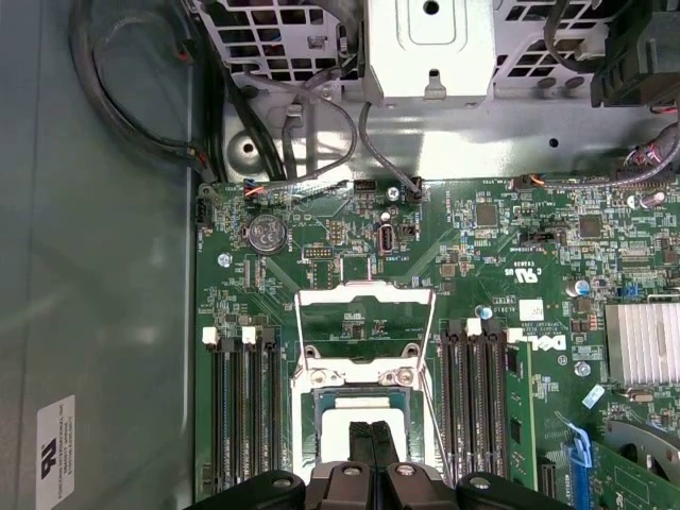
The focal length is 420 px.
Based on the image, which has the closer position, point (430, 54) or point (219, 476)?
point (430, 54)

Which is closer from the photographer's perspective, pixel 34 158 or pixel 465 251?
pixel 34 158

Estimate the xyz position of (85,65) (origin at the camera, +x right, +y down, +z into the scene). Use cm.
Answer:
(-8.1, -6.2, 13.3)

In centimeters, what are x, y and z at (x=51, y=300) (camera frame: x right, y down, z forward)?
(-8.4, 1.1, 12.2)

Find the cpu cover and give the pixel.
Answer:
(366, 289)

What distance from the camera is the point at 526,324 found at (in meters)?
0.230

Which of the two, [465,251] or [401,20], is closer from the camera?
[401,20]

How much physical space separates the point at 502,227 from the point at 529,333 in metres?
0.060

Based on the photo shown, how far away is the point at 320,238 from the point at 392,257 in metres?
0.041

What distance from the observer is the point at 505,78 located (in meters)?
0.247

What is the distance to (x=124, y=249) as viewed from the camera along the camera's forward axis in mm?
164

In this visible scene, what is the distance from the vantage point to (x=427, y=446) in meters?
0.223

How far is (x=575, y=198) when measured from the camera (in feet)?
0.775

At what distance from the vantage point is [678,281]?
0.231 metres

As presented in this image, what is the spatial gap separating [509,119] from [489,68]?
0.108 meters

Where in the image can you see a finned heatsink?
(643, 345)

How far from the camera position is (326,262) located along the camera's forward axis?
0.234 meters

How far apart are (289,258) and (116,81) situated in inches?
4.59

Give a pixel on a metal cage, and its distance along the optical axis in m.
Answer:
[430,48], 0.159 m

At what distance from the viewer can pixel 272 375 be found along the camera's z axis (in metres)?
0.227
